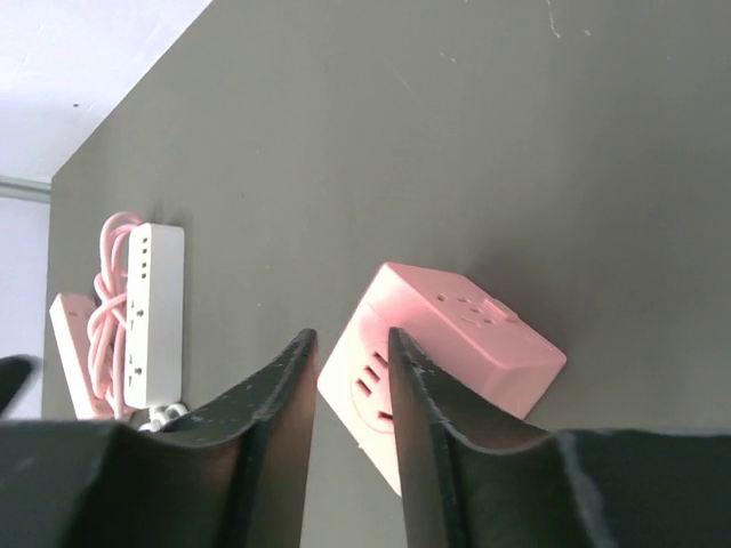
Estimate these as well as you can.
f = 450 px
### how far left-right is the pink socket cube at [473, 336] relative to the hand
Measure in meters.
0.037 right

